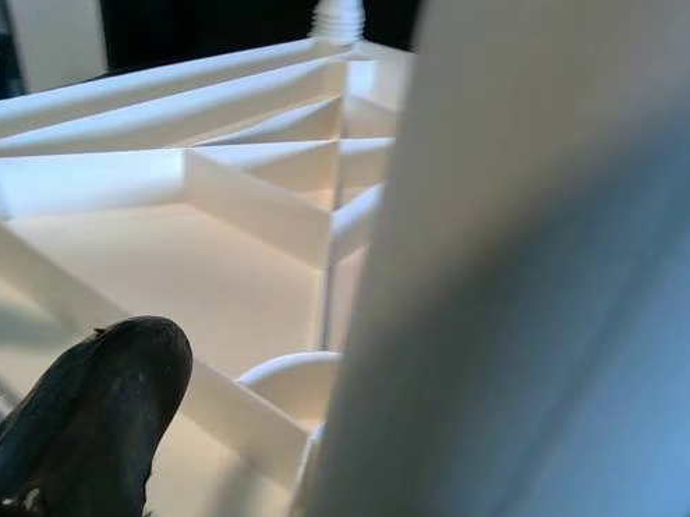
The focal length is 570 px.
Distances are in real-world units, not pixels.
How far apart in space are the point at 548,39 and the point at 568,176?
0.034 feet

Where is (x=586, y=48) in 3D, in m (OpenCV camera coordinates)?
(0.019, -0.017, 0.046)

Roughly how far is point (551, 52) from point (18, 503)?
65mm

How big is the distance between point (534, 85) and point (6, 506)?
0.209ft

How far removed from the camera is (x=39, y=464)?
0.058 m

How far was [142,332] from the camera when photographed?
0.085 m

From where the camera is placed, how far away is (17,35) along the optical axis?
890 mm

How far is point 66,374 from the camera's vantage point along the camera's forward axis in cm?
7.0

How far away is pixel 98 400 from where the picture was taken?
0.221ft

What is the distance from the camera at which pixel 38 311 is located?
0.188 metres

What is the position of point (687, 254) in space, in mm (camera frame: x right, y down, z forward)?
(29, 0, 50)

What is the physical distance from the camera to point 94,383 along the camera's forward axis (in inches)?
2.71

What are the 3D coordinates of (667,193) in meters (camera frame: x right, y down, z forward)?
(0.026, -0.005, 0.048)

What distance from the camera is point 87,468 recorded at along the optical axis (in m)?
0.061

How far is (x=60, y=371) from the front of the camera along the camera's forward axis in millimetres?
72
